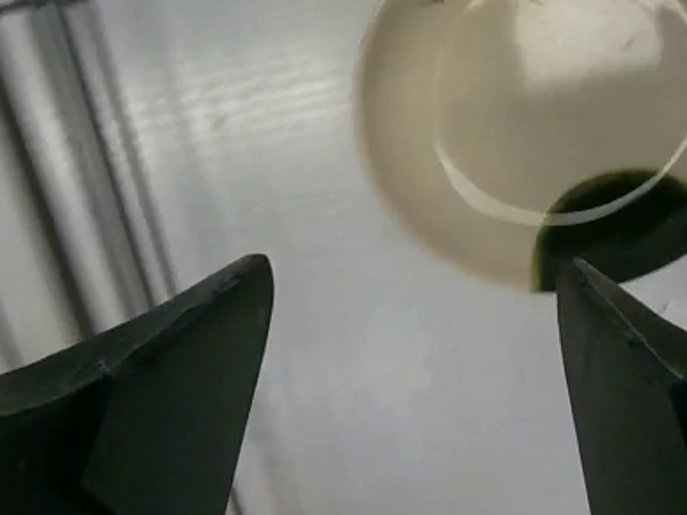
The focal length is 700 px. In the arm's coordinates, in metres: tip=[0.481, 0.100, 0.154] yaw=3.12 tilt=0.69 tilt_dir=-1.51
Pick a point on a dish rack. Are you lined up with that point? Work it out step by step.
Dish rack: pixel (9, 233)
Spot straight below the gripper: (447, 178)
Error right in the image ≈ -0.178 m
Error up in the image ≈ -0.026 m
Image right, in the arm's axes = (cos(yaw), sin(yaw)) = (cos(3.12), sin(3.12)) = (-1.000, 0.022)
Image up, in the arm's axes = (-sin(yaw), cos(yaw)) = (-0.022, -1.000)
Move = error right × image right + error up × image up = -0.178 × (-1.000, 0.022) + (-0.026) × (-0.022, -1.000) = (0.179, 0.022) m
Goal = tip + move = (0.481, 0.100) + (0.179, 0.022) = (0.660, 0.122) m
Length of the move = √(0.179² + 0.022²) = 0.180 m
Lined up (within 0.02 m)? 0.180 ≥ 0.02, so no
